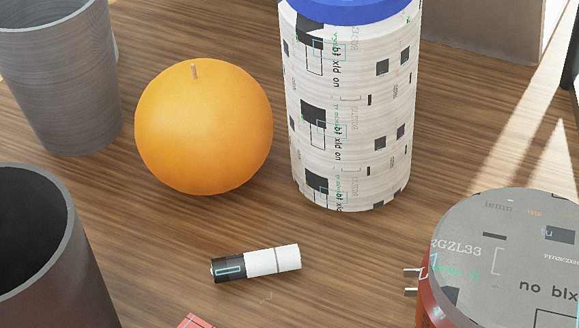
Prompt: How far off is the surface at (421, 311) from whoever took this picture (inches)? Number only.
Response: 12.5

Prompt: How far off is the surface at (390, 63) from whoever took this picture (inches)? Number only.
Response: 16.0

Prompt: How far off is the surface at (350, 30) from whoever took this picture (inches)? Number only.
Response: 15.3

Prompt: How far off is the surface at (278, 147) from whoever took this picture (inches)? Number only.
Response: 20.9

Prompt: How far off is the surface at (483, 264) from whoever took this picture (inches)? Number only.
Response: 11.8

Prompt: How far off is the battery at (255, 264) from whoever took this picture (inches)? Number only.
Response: 17.8

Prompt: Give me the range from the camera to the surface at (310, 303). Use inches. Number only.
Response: 17.6

